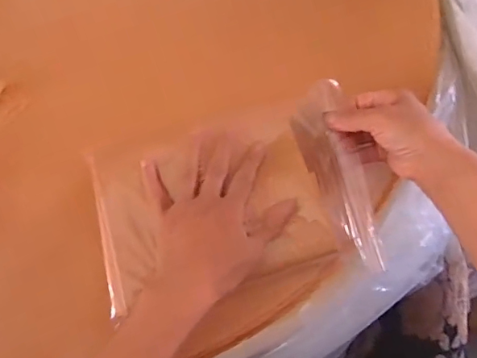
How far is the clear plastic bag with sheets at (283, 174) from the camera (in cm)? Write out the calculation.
Opposite edges: (99, 222), (365, 172)
Real span ~ 24.9 cm
Apparent span = sqrt((365 - 99)**2 + (222 - 172)**2) = 271 px
Focal length ~ 470 px
Depth = focal length * real span / apparent span = 470 * 24.9 / 271 = 43.2 cm
